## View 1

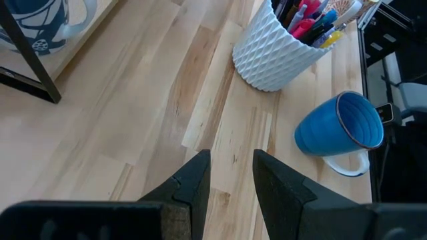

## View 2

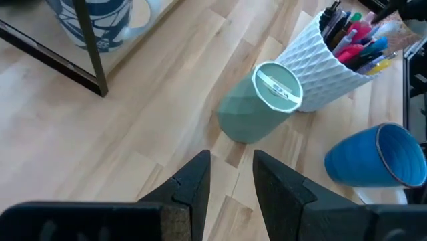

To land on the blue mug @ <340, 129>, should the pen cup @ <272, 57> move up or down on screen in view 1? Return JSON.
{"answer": "down"}
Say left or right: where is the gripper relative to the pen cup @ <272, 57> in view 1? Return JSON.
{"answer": "left"}
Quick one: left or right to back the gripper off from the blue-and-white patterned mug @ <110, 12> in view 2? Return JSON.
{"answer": "right"}
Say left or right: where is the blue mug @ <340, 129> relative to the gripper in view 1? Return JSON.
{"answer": "right"}
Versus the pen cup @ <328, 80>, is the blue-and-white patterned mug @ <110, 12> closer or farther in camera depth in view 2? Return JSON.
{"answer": "closer"}
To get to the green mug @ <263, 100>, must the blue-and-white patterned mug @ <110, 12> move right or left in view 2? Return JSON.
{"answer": "right"}
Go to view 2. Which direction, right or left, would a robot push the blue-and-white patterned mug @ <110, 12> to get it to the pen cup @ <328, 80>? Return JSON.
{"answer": "right"}
